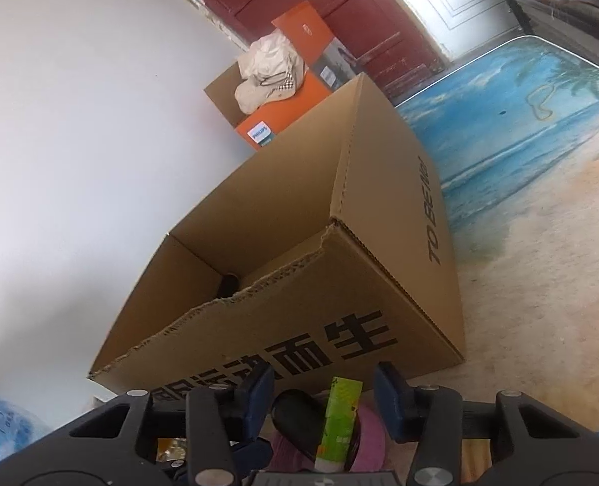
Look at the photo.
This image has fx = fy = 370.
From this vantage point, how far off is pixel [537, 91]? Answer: 11.0 inches.
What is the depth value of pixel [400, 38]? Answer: 64.2 inches.
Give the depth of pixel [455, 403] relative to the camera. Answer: 3.1 inches.
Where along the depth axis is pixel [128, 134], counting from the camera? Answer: 44.3 inches.
